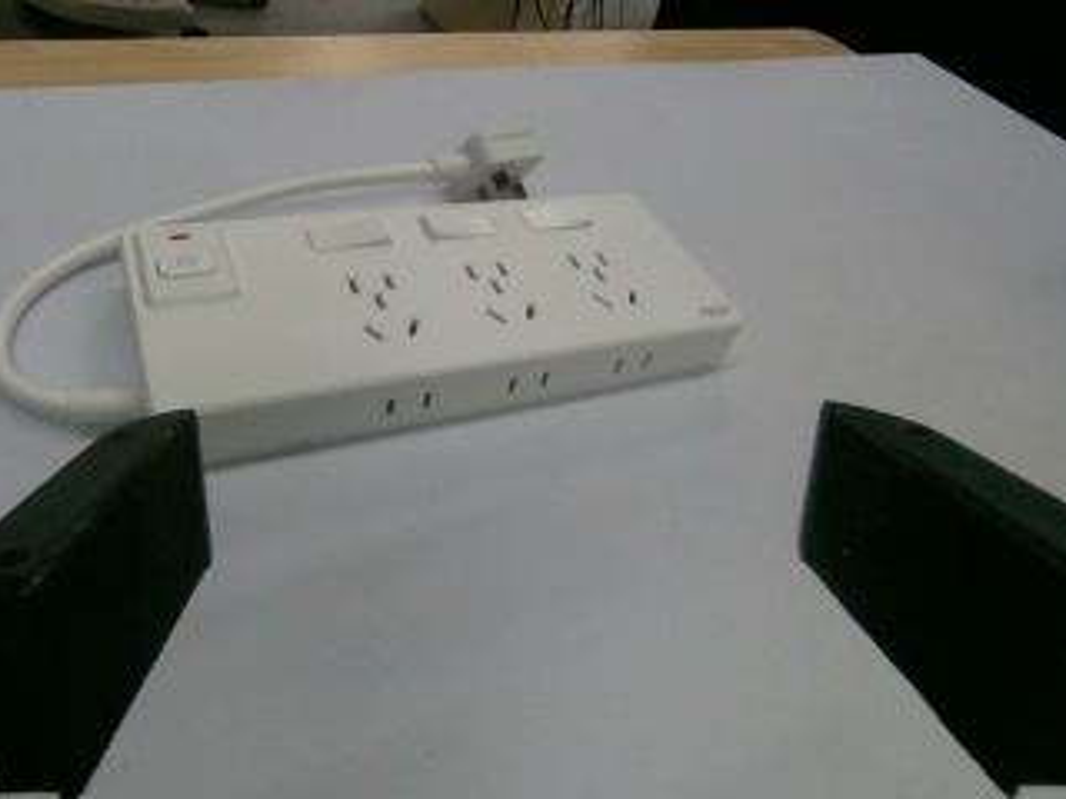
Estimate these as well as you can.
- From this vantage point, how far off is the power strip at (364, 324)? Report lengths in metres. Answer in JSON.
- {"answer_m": 0.23}
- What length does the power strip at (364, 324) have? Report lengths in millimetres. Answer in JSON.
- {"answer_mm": 212}
